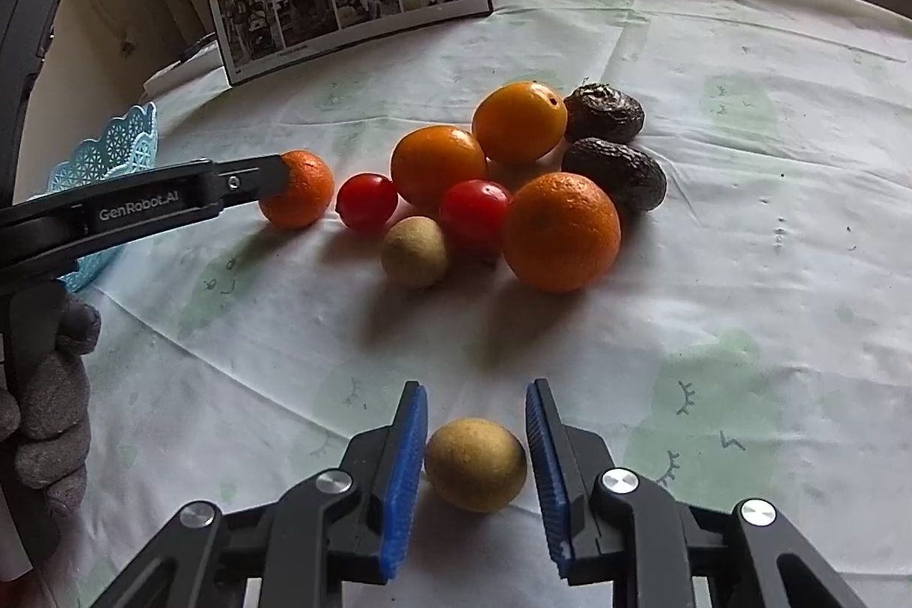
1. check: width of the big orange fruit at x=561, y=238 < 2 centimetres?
no
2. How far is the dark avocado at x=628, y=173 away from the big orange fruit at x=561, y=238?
around 3.7 centimetres
